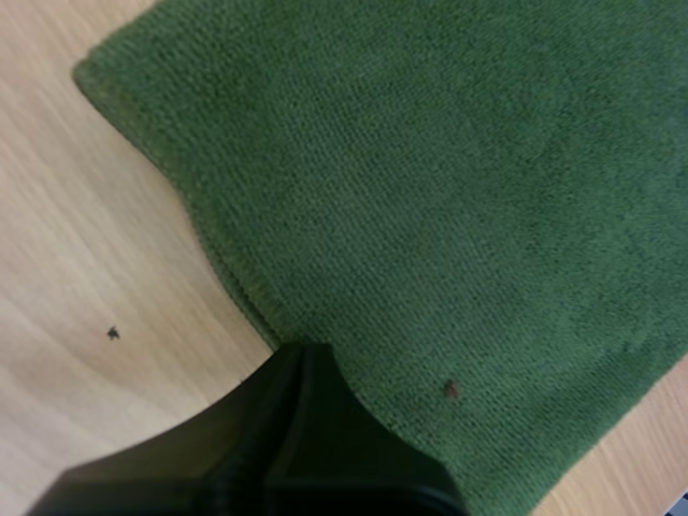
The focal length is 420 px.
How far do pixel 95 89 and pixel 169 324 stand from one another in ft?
0.212

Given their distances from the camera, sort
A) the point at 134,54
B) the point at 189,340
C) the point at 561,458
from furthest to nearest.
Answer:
the point at 561,458
the point at 189,340
the point at 134,54

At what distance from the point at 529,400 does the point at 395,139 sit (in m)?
0.102

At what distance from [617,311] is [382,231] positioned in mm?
104

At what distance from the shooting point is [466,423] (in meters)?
0.139

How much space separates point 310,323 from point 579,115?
12.3 cm

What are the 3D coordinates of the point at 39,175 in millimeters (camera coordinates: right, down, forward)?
(-82, -21, 108)

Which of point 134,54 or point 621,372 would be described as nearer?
point 134,54

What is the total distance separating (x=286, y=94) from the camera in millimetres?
116

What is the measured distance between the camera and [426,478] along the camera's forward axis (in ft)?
0.167

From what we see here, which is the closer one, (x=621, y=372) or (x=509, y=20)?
(x=509, y=20)

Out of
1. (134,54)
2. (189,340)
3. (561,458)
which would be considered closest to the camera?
(134,54)

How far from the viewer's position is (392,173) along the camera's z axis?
0.421ft

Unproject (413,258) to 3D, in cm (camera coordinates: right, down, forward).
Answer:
(1.9, 0.1, 13.2)

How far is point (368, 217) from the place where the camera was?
127 millimetres

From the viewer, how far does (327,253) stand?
0.123m

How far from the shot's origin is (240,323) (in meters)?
0.128

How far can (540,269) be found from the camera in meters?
0.148

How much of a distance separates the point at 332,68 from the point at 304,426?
0.096m

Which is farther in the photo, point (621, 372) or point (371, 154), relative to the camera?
point (621, 372)

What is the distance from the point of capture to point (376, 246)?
0.128 m

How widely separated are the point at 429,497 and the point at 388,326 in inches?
3.31

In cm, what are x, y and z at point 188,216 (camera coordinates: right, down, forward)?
(-4.7, -1.1, 12.0)
